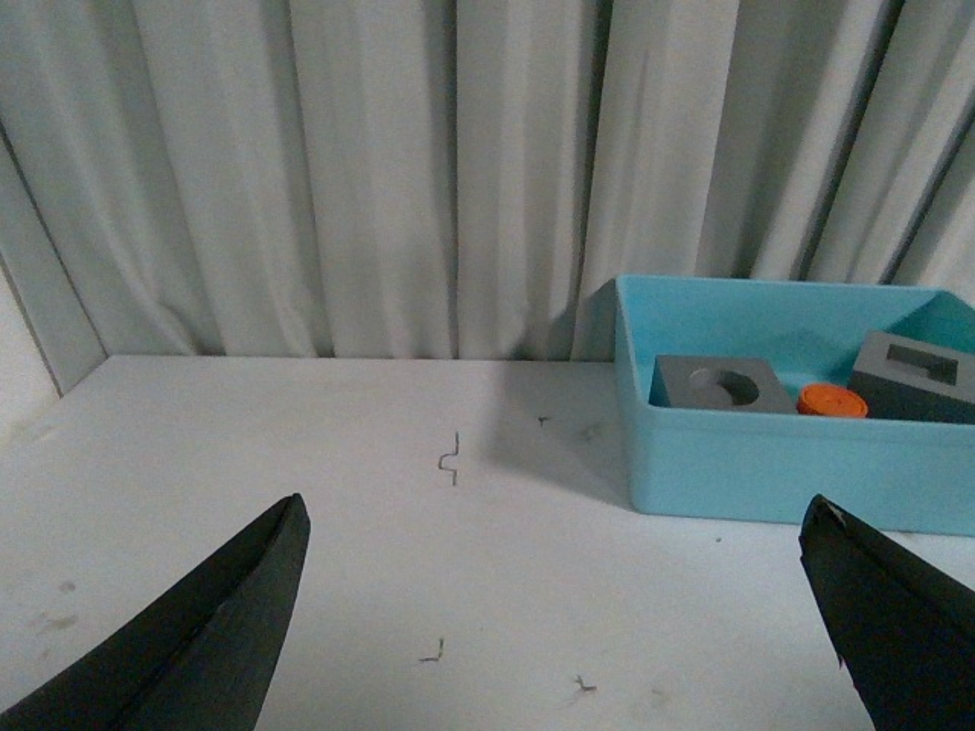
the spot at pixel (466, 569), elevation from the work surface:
0.0 inches
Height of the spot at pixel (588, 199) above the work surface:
6.9 inches
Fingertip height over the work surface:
10.4 inches
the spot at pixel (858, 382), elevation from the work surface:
2.9 inches
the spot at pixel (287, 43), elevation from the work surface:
12.0 inches
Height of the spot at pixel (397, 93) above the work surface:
10.5 inches
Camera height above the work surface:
13.3 inches
